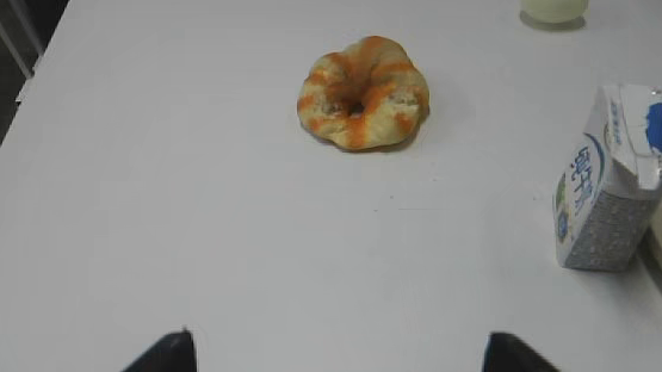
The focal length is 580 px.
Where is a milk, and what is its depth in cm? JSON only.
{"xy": [624, 160], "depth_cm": 29.2}
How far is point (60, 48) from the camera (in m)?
0.538
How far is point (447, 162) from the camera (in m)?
0.435
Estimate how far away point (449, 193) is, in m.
0.415
